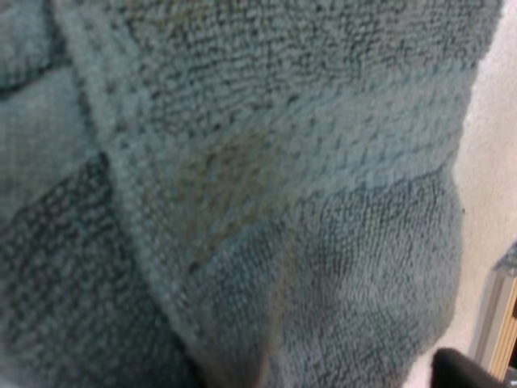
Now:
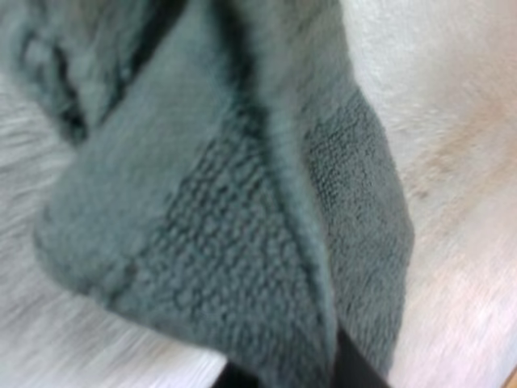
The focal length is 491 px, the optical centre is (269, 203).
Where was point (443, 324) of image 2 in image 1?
out of view
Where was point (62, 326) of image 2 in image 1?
out of view
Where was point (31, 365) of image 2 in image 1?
out of view
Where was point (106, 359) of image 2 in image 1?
out of view
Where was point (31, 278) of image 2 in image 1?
out of view
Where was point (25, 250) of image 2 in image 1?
out of view
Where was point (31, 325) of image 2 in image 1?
out of view
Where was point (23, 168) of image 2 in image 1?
out of view
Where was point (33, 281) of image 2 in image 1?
out of view
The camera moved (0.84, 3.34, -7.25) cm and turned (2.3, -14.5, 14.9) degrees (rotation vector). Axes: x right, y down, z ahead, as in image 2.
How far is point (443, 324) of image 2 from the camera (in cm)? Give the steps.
Same point in image 1: out of view, so can't triangulate
Depth by eye ≈ 28.3 cm
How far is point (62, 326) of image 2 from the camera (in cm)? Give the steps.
Same point in image 1: out of view, so can't triangulate
Depth by eye ≈ 14.7 cm
